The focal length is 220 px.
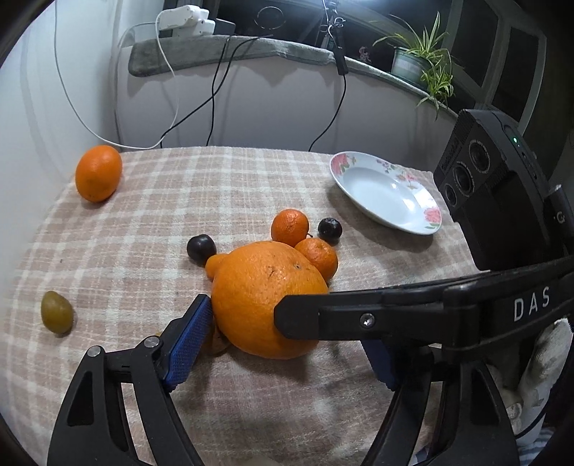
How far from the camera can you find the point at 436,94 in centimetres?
33.6

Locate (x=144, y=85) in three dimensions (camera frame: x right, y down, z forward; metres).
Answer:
(-0.288, -0.319, 0.309)

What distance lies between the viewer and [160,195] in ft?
0.728

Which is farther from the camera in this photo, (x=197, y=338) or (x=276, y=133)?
(x=276, y=133)

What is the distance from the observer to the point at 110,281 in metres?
0.141

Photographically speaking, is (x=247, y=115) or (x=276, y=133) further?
(x=276, y=133)

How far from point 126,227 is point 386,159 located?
25.92 inches

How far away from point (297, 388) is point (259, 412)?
1.19 inches

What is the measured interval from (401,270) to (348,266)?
0.065m

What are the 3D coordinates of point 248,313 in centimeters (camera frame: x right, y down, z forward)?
(-1.5, 3.3, 9.3)

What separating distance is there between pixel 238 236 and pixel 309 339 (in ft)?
0.465

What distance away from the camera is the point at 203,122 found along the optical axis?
41.7 cm

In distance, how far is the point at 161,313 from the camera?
0.451ft

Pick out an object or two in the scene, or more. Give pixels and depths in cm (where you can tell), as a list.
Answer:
- big orange (263, 299): 9.4 cm
- green-yellow fruit (56, 313)
- potted plant (422, 60)
- white floral plate (386, 191): 30.9 cm

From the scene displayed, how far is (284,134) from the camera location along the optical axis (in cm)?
48.2

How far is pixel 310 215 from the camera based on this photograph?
24.5 cm

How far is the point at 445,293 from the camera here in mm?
41

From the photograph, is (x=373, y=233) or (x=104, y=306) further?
(x=373, y=233)
